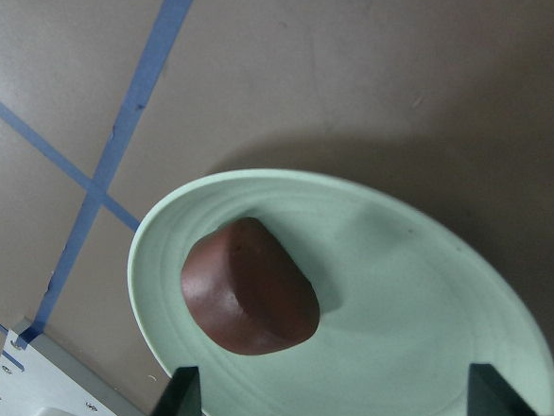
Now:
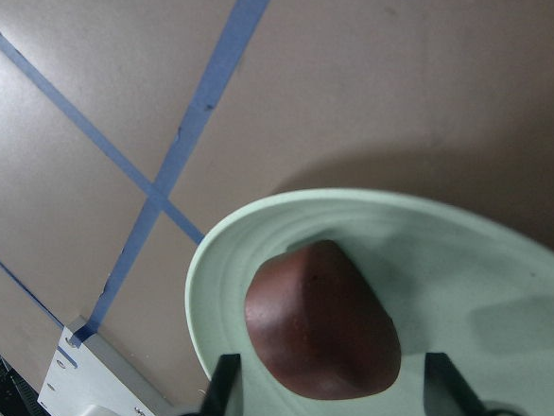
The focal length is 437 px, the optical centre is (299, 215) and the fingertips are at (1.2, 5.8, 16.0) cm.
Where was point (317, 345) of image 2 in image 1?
[246, 306]
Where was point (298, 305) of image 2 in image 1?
[225, 272]
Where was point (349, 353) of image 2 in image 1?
[272, 309]
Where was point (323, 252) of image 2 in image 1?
[246, 227]
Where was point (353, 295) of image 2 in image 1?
[273, 261]
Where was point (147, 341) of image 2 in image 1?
[95, 335]
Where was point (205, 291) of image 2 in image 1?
[146, 274]
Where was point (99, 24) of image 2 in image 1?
[33, 34]
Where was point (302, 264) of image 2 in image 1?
[228, 238]
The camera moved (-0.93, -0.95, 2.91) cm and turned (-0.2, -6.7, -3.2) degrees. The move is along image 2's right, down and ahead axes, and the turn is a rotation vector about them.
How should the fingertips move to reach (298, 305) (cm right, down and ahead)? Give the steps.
Same point in image 1: (225, 272)
Lens distortion: small
Corrected for the turn = (225, 272) rotated by (0.2, 6.7, 3.2) degrees = (274, 267)
Shift in y = 267 - 305 = -38 px
Pixels from centre = 267 - 215 = 52 px
Depth = (focal length × move down - pixels from centre × move ahead) / shift = (437 × (-0.95) - 52 × 2.91) / (-38) = (-415.15 - 151.32) / (-38) = -566.47 / (-38) = 14.9 cm
Right of the camera = (x - centre x) × depth / focal length = (298 - 299) × 14.9 / 437 = 0.0 cm
Down from the camera = (y - centre y) × depth / focal length = (305 - 215) × 14.9 / 437 = 3.1 cm
Offset = (right, down, depth) - fingertips = (0.0, 3.1, 14.9) - (1.2, 5.8, 16.0) = (-1.2, -2.7, -1.1) cm
If I closed now, would that point be between the fingertips? no
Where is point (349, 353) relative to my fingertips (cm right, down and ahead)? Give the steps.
Same point in image 1: (272, 309)
Lens distortion: small
Corrected for the turn = (272, 309) rotated by (0.2, 6.7, 3.2) degrees = (318, 307)
Shift in y = 307 - 353 = -46 px
Pixels from centre = 307 - 215 = 92 px
Depth = (focal length × move down - pixels from centre × move ahead) / shift = (437 × (-0.95) - 92 × 2.91) / (-46) = (-415.15 - 267.72) / (-46) = -682.87 / (-46) = 14.8 cm
Right of the camera = (x - centre x) × depth / focal length = (349 - 299) × 14.8 / 437 = 1.7 cm
Down from the camera = (y - centre y) × depth / focal length = (353 - 215) × 14.8 / 437 = 4.7 cm
Offset = (right, down, depth) - fingertips = (1.7, 4.7, 14.8) - (1.2, 5.8, 16.0) = (0.5, -1.1, -1.2) cm
If I closed now, would that point be between the fingertips? maybe
